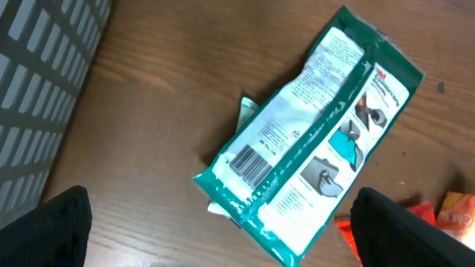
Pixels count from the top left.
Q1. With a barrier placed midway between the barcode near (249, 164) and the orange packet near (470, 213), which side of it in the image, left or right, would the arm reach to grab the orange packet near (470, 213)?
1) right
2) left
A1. 1)

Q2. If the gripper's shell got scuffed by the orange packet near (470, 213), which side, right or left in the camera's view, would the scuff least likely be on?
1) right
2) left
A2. 2)

